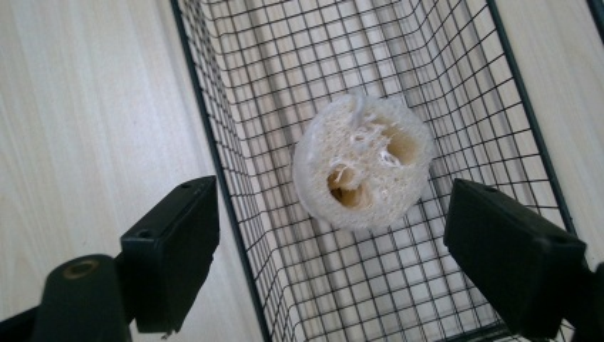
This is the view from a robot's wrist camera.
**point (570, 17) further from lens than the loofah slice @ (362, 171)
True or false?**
true

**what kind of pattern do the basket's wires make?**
the thin dark wires cross each other to make a grid.

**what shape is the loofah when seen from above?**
it's roughly round.

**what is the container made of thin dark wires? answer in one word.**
basket

